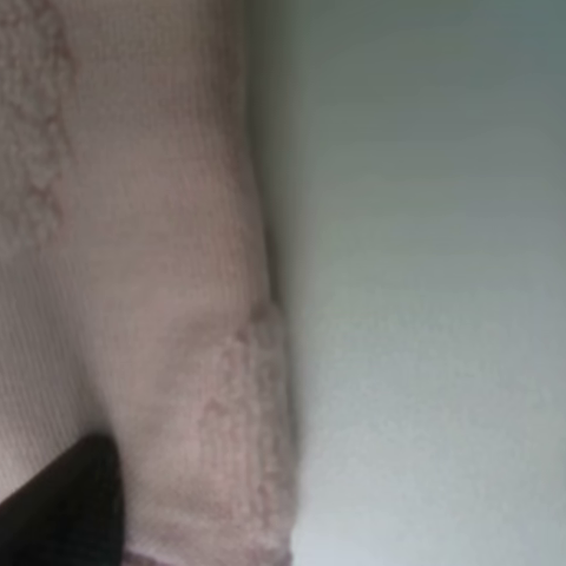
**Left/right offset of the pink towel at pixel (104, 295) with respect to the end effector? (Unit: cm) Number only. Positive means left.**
+3.7

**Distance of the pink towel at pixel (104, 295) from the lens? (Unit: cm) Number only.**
11.1

